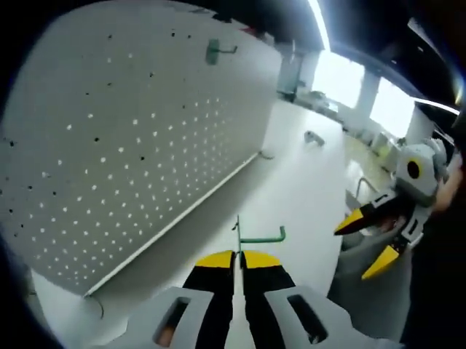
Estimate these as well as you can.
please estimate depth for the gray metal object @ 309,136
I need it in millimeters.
I'd say 744mm.

